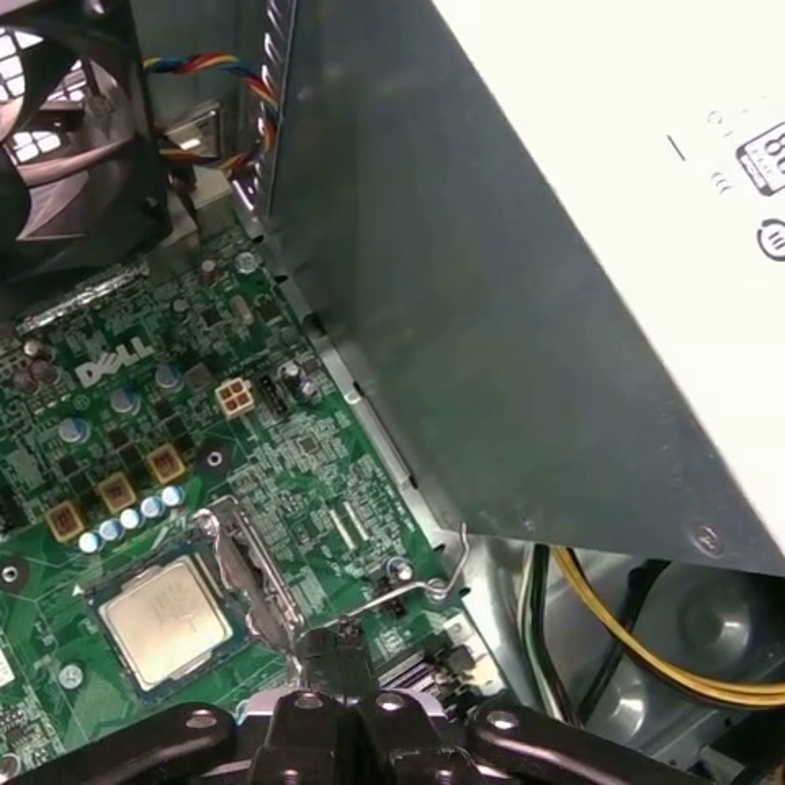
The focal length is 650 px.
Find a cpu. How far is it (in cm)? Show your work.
Position in the image: (165, 623)
Opposite edges: (119, 648), (215, 595)
Size in the image = sqrt((215 - 119)^2 + (648 - 595)^2) = 110 px
Actual size: about 3.4 cm
Depth = focal length * actual size / size in the image = 650 * 3.4 / 110 = 20.1 cm
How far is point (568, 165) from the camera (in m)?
0.093
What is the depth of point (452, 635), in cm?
21.9
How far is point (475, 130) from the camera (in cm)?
10.2
